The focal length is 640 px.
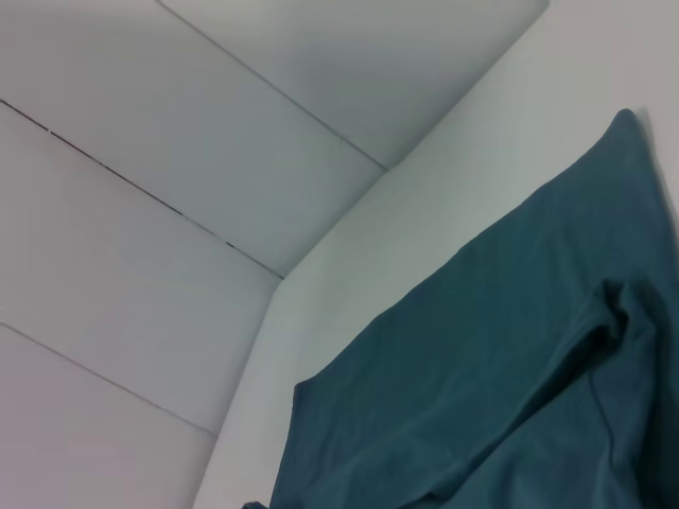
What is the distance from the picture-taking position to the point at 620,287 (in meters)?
0.406

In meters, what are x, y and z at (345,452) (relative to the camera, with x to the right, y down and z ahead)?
(-0.001, 0.195, 0.644)

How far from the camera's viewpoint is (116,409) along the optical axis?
3.370ft

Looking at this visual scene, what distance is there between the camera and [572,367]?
391mm

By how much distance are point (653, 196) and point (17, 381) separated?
35.27 inches

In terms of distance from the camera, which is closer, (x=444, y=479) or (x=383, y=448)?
(x=444, y=479)

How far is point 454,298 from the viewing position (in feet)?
2.060

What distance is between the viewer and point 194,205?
49.90 inches

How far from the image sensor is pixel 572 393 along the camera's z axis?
375mm

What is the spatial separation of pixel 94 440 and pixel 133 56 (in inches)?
24.49

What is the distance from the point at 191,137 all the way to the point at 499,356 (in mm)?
825

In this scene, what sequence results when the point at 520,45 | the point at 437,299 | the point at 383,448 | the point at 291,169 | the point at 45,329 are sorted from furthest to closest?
1. the point at 291,169
2. the point at 45,329
3. the point at 520,45
4. the point at 437,299
5. the point at 383,448

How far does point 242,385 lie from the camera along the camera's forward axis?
3.770 ft

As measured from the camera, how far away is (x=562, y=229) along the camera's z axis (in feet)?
1.734

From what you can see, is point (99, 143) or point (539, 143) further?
point (99, 143)

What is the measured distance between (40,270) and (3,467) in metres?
0.319

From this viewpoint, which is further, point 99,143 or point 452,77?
point 99,143

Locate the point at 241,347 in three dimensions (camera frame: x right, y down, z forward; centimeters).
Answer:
(-19.8, 17.1, 121.9)

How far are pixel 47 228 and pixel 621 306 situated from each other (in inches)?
39.22

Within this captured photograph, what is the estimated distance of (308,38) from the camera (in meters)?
1.001

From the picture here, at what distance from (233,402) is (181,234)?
353 mm

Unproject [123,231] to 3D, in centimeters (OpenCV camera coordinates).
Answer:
(-41.2, -4.7, 119.8)

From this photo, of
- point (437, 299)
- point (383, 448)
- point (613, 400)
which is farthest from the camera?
point (437, 299)
